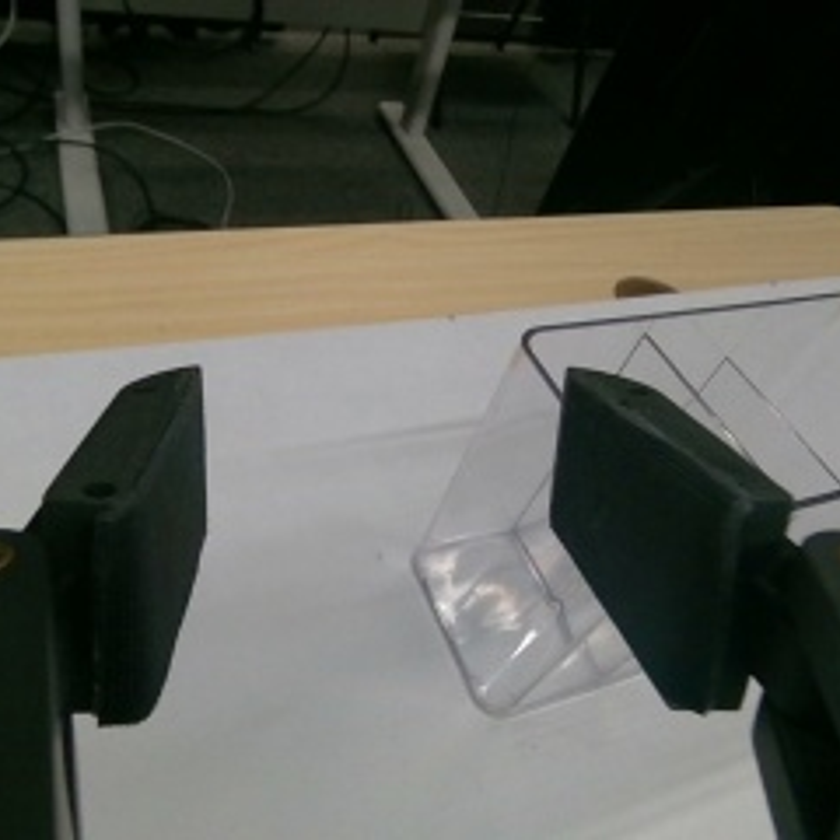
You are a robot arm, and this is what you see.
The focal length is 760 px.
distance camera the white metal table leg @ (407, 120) about 171.8cm
